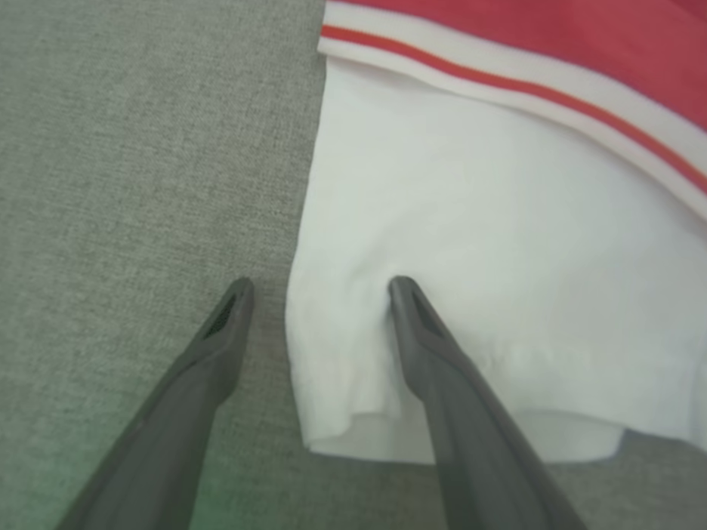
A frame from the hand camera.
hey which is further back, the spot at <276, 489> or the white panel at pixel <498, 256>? It's the white panel at pixel <498, 256>.
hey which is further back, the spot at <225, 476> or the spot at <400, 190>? It's the spot at <400, 190>.
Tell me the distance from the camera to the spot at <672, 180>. Its depth is about 109 millimetres.
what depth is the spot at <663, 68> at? About 113 millimetres.
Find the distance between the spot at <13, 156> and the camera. 96 millimetres, roughly.
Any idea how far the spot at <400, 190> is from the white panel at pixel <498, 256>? About 35 millimetres.
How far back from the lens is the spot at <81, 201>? It's 96 millimetres away.
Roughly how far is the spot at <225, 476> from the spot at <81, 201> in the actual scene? Roughly 84 millimetres.
